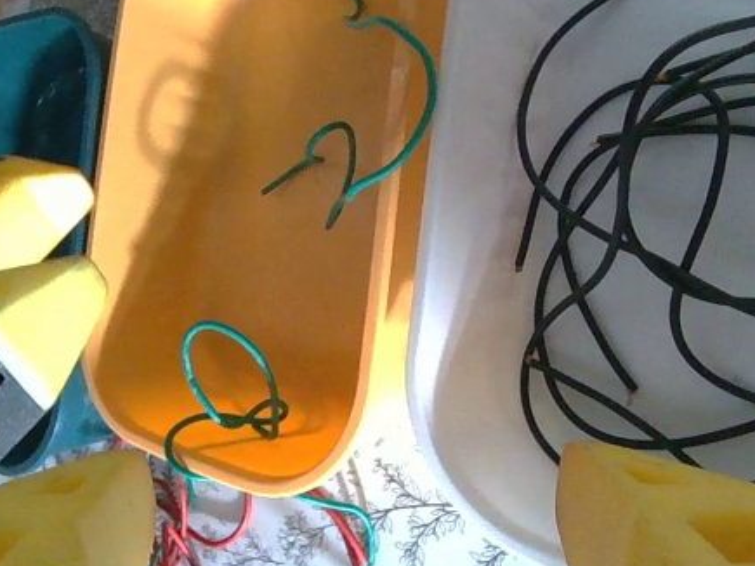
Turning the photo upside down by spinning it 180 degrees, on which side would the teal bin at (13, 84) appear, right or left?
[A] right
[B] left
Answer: [A] right
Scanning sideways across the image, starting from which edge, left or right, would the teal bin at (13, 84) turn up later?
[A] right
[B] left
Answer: [A] right
